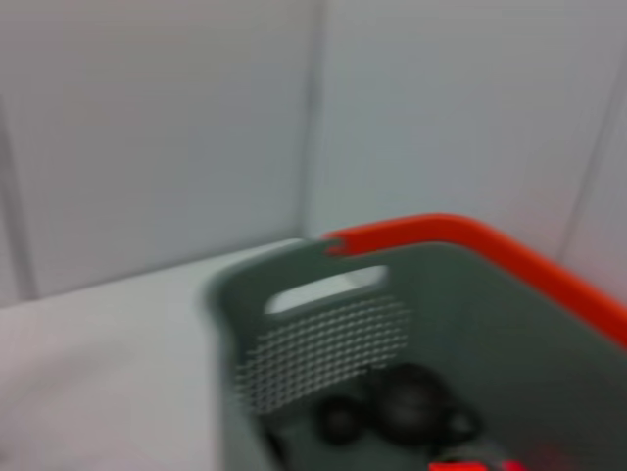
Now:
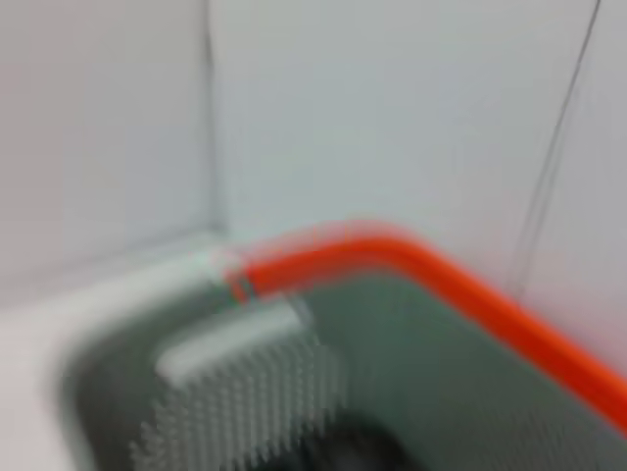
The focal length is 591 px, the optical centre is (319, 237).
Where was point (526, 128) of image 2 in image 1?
[569, 103]
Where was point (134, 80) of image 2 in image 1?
[231, 69]
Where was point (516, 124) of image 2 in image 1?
[561, 100]
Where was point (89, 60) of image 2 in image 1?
[196, 51]
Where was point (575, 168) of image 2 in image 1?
[609, 135]
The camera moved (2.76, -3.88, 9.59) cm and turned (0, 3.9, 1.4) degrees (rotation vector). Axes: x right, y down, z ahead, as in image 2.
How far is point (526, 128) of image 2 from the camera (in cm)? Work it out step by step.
Match in image 1: (569, 103)
Lens distortion: small
With the camera's turn undone = (569, 103) rotated by (0, -3.9, -1.4) degrees = (520, 101)
Shift in y = 101 - 128 = -27 px
Pixels from centre = 101 - 237 = -136 px
Depth = (focal length * move down - pixels from centre * move ahead) / shift = (591 * (-3.88) - (-136) * 9.59) / (-27) = (-2293.08 - (-1304.24)) / (-27) = -988.84 / (-27) = 36.6 cm
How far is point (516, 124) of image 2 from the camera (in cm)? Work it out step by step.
Match in image 1: (561, 100)
Lens distortion: small
With the camera's turn undone = (561, 100) rotated by (0, -3.9, -1.4) degrees = (512, 98)
Shift in y = 98 - 124 = -26 px
Pixels from centre = 98 - 237 = -139 px
Depth = (focal length * move down - pixels from centre * move ahead) / shift = (591 * (-3.88) - (-139) * 9.59) / (-26) = (-2293.08 - (-1333.01)) / (-26) = -960.07 / (-26) = 36.9 cm
